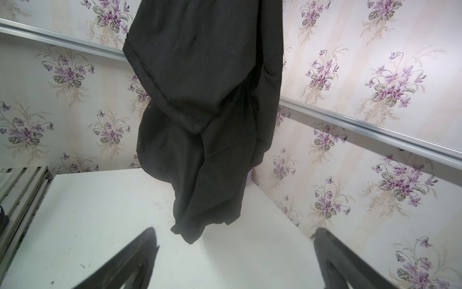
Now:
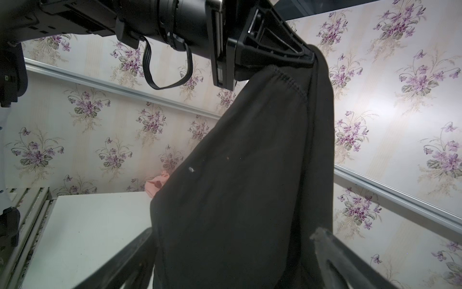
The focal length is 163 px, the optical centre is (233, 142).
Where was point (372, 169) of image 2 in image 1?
[426, 129]
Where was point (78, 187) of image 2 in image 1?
[78, 166]
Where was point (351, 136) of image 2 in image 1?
[396, 88]
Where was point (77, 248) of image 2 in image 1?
[71, 229]
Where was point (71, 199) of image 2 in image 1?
[69, 178]
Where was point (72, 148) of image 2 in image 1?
[62, 124]
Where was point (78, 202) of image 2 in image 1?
[76, 181]
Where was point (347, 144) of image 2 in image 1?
[389, 99]
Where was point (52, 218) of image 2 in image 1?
[47, 198]
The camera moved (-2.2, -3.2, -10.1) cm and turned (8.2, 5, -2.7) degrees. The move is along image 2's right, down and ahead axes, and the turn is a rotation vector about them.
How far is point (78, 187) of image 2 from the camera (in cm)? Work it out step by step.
Match in image 1: (78, 166)
Lens distortion: small
Corrected for the turn = (78, 166) rotated by (-8.2, -5, 2.7) degrees = (41, 185)
Shift in x = 41 - 78 = -37 px
Pixels from centre = 41 - 233 = -192 px
Depth = (focal length * move right - pixels from centre * move ahead) / shift = (163 * (-2.2) - (-192) * (-10.1)) / (-37) = (-358.6 - 1939.2) / (-37) = -2297.8 / (-37) = 62.1 cm
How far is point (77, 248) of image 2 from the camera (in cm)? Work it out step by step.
Match in image 1: (71, 229)
Lens distortion: small, but non-square pixels can throw off triangulation
Depth by eye ~ 42.6 cm
